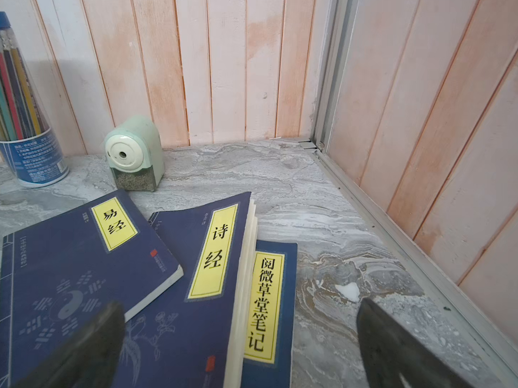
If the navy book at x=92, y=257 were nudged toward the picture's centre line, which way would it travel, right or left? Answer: right
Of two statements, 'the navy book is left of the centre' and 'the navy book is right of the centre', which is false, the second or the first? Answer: the second
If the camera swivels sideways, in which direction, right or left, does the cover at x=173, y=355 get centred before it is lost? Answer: left
